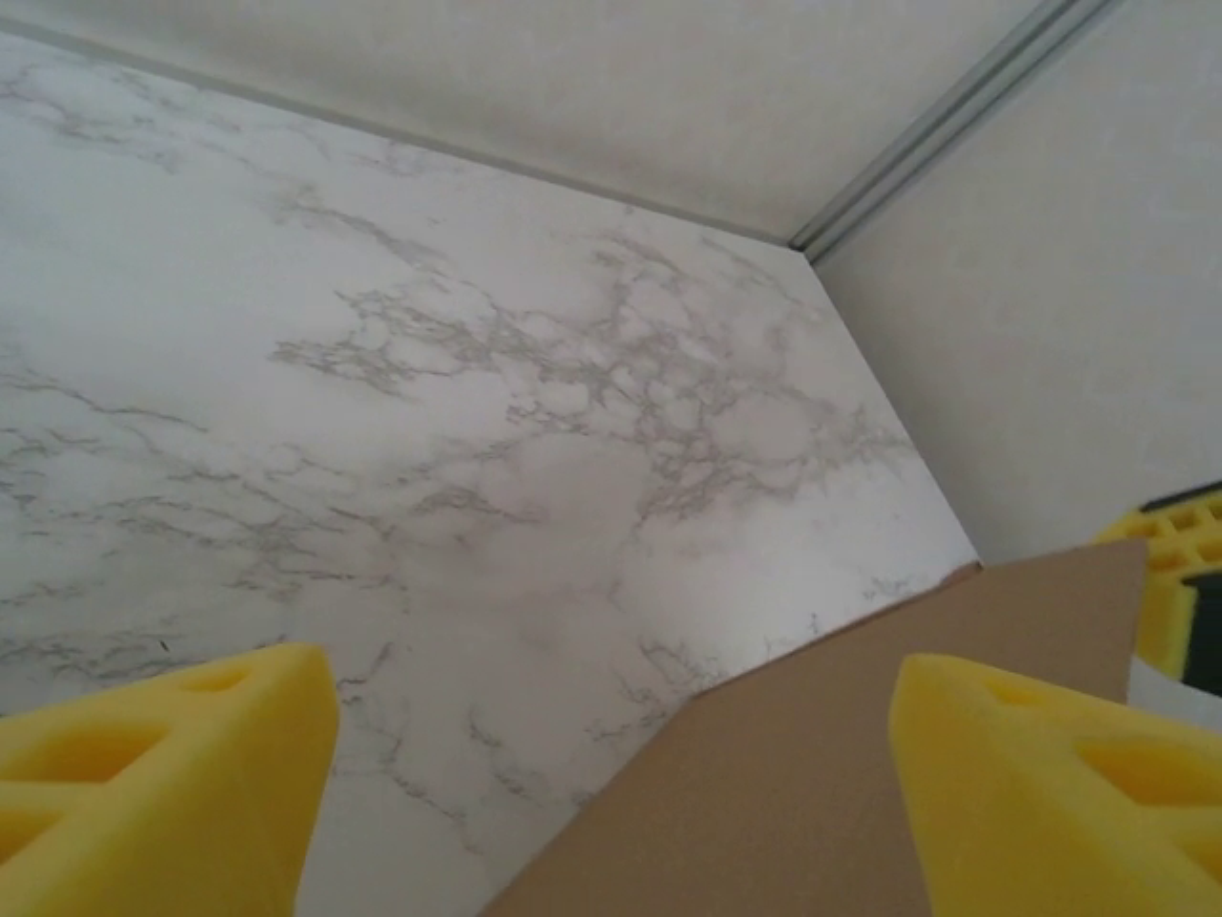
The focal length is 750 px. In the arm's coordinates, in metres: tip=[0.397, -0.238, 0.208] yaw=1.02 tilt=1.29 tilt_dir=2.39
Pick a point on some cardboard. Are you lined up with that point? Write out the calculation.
Cardboard: pixel (760, 807)
Going straight down, the gripper lands at: (228, 905)
Gap right in the picture ~ 0.105 m
Gap up in the picture ~ 0.021 m
Picture right, in the arm's axes = (cos(yaw), sin(yaw)) = (cos(1.02), sin(1.02)) = (0.523, 0.852)
Picture up, in the arm's axes = (-sin(yaw), cos(yaw)) = (-0.852, 0.523)
Move = gap right * picture right + gap up * picture up = 0.105 * (0.523, 0.852) + 0.021 * (-0.852, 0.523) = (0.037, 0.100) m
Goal = tip + move = (0.397, -0.238) + (0.037, 0.100) = (0.434, -0.138) m
Length of the move = sqrt(0.037**2 + 0.100**2) = 0.107 m
Lined up (within 0.02 m)? 0.107 >= 0.02, so no
